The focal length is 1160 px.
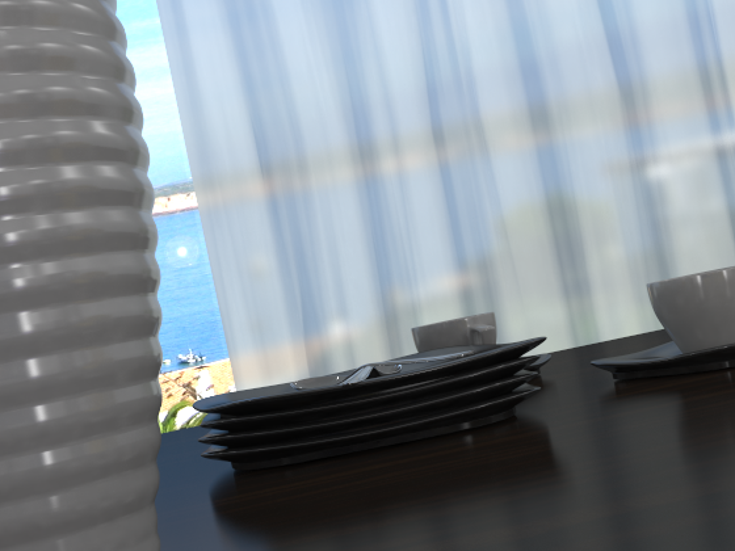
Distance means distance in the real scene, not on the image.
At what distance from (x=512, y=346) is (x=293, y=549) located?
1.07ft

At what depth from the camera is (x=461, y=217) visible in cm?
364

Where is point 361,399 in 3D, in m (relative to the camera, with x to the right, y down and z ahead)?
(0.00, 0.08, 0.70)

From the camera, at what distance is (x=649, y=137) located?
12.4 ft

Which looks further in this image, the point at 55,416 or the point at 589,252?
the point at 589,252

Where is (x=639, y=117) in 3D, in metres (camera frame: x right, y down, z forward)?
(0.86, -0.50, 3.79)

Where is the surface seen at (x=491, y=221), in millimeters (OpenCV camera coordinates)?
(384, -168, 3683)

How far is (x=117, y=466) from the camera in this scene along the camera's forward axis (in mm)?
425

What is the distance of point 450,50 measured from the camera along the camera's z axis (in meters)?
3.69

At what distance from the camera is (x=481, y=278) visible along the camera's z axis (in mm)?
3643

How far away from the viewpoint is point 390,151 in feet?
12.0

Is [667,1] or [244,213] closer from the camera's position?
[244,213]

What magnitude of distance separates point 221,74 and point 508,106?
2.91 feet

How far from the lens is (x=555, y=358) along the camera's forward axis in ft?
4.23

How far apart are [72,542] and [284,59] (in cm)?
330

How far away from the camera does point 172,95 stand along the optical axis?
3730 millimetres

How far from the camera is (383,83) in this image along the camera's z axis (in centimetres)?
366

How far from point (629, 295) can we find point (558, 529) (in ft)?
11.1

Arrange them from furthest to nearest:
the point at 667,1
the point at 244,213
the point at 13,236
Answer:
the point at 667,1 > the point at 244,213 > the point at 13,236

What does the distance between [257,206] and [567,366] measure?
2.46 metres

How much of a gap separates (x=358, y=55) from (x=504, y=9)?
467 mm

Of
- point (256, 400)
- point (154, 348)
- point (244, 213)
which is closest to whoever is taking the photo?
point (154, 348)

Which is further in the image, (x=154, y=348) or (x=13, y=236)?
(x=154, y=348)
